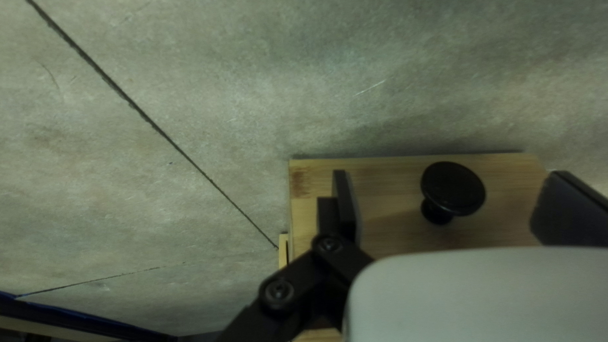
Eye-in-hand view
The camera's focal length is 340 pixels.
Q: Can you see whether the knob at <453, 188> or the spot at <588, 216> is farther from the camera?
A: the knob at <453, 188>
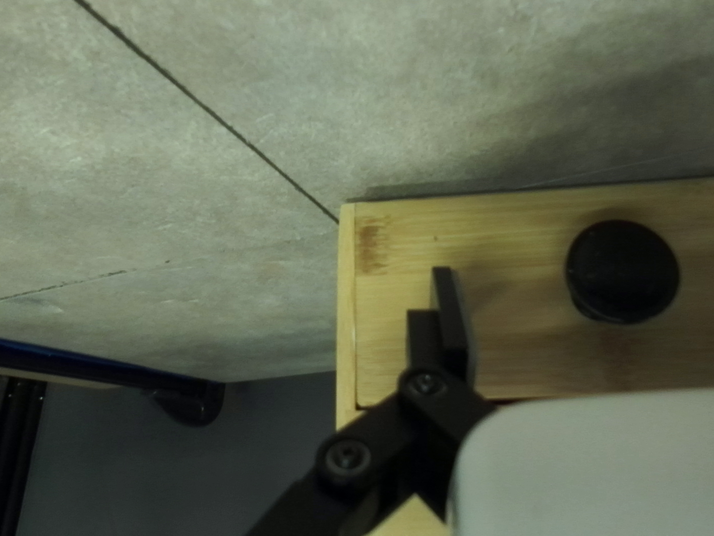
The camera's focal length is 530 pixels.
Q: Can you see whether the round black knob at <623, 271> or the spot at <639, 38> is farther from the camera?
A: the round black knob at <623, 271>
